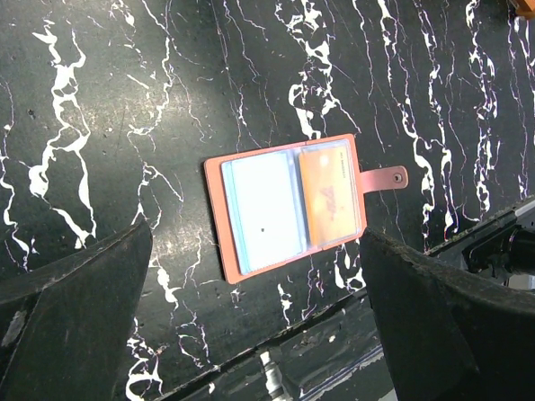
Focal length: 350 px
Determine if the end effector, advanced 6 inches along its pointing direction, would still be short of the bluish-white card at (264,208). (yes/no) No
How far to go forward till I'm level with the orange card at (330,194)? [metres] 0.128 metres
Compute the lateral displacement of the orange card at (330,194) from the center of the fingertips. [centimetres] 6.9 centimetres to the right
